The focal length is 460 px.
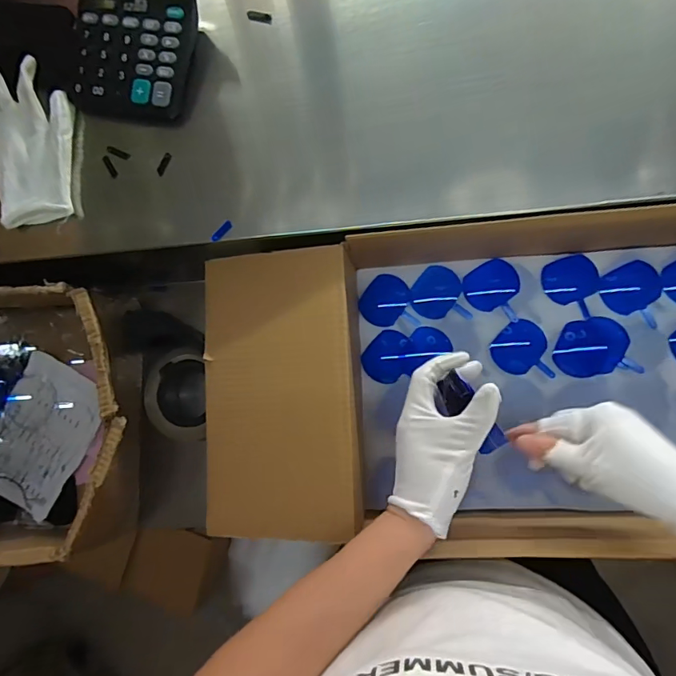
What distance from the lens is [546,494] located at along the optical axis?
48.8cm

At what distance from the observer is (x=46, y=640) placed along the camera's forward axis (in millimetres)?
1238

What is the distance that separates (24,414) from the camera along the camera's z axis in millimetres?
590

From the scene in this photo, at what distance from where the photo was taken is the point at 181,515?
0.595 m

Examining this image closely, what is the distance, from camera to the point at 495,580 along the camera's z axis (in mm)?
395

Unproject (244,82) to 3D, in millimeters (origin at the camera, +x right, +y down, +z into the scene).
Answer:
(-172, -472, 845)

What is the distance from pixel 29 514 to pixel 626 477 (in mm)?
628

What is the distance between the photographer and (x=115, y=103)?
1.495 ft

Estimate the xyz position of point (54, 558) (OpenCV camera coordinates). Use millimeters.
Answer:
(-259, 202, 429)

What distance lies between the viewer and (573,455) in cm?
35.2

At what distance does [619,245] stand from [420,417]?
0.997ft

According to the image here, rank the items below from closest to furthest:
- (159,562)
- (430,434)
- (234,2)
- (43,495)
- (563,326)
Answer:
(430,434) → (563,326) → (43,495) → (234,2) → (159,562)

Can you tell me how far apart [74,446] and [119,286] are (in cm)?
21.1

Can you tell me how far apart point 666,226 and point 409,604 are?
42.8cm

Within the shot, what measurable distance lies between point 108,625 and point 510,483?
1.286m

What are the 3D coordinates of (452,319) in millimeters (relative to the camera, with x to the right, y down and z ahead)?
(128, -21, 517)

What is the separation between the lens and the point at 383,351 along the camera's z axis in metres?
0.569

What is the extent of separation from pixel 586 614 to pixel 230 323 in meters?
0.399

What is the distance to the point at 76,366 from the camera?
58.5 cm

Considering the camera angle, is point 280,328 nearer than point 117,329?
Yes

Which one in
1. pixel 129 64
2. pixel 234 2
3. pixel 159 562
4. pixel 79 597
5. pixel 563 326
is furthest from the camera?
pixel 79 597

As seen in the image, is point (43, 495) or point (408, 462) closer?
point (408, 462)

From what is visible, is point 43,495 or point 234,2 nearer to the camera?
point 43,495
